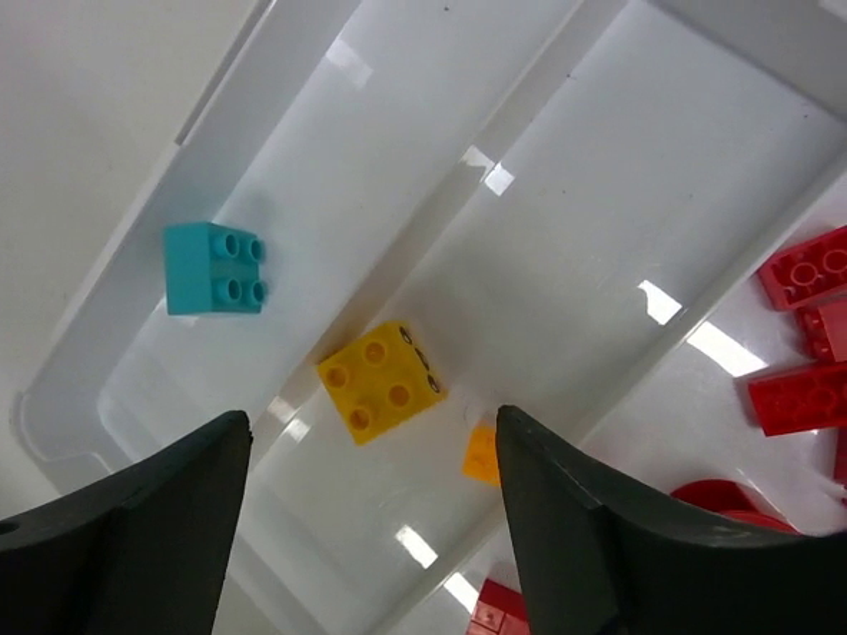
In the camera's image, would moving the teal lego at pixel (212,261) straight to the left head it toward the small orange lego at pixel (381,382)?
no
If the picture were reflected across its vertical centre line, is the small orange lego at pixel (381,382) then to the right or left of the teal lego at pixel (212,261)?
left
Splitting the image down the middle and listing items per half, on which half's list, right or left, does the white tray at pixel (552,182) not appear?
left
